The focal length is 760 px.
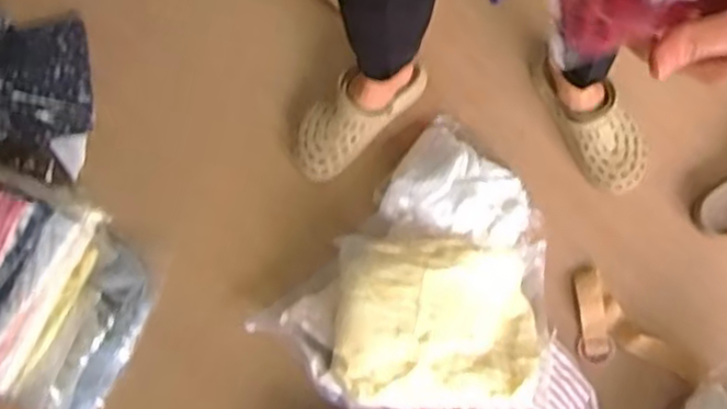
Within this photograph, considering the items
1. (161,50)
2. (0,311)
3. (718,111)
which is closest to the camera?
(0,311)

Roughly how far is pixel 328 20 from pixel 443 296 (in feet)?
1.77

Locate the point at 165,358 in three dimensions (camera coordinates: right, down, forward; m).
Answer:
(-0.294, 0.230, 1.177)

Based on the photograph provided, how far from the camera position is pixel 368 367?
3.550 feet

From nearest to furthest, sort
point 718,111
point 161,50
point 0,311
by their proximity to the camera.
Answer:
point 0,311
point 718,111
point 161,50

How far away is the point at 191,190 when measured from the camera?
1.27 m

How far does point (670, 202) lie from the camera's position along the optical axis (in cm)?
119.5

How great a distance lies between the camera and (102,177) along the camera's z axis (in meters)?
1.26

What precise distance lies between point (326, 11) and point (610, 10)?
3.224 ft

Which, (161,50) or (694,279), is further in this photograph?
(161,50)

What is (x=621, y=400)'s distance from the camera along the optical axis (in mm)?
1135

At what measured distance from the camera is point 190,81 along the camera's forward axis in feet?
4.33

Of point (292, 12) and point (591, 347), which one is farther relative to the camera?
point (292, 12)

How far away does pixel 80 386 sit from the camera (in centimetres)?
119.2

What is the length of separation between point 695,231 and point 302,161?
643 mm

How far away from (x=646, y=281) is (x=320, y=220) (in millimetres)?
526

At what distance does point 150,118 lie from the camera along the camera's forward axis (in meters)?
1.30

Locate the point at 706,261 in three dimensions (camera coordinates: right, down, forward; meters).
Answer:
(0.548, 0.091, 1.165)

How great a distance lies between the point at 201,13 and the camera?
4.403 feet

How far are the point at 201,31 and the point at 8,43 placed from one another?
1.029ft

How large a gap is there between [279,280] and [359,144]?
249mm

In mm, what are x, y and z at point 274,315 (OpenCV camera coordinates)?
(-134, 170, 1190)

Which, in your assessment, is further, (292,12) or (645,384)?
(292,12)
